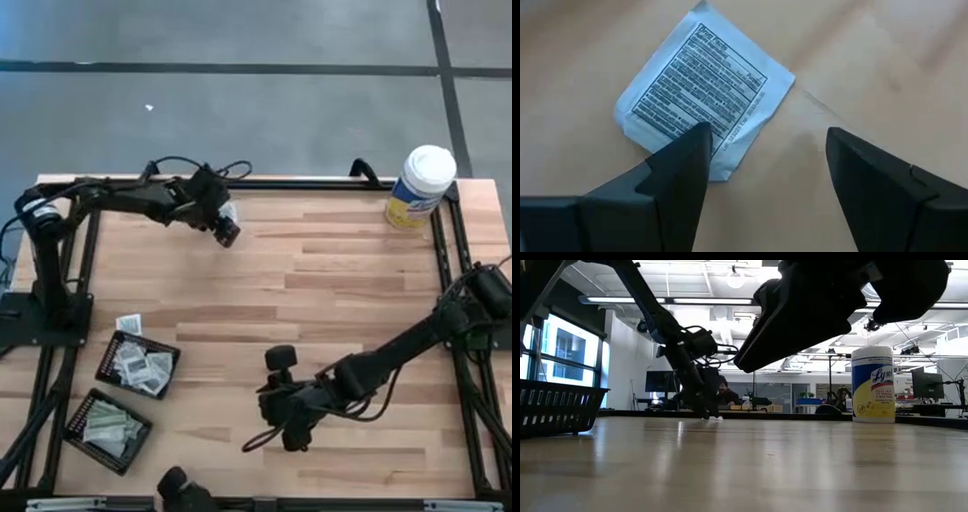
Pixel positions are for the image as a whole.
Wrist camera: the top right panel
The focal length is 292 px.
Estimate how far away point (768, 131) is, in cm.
10.7
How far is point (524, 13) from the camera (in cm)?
9.9
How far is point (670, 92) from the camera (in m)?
0.102
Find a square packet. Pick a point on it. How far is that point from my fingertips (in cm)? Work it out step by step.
Where the fingertips would meet: at (775, 144), depth ≈ 11.0 cm
Square packet: at (703, 90), depth ≈ 10.4 cm
Forward = object depth - fingertip depth = 10.4 - 11.0 = -0.6 cm
Right of the fingertips ≈ -2.6 cm
Down from the fingertips ≈ -2.0 cm
Straight-line distance = √(forward² + right² + down²) = √((-0.6)² + (-2.6)² + (-2.0)²) = 3.3 cm
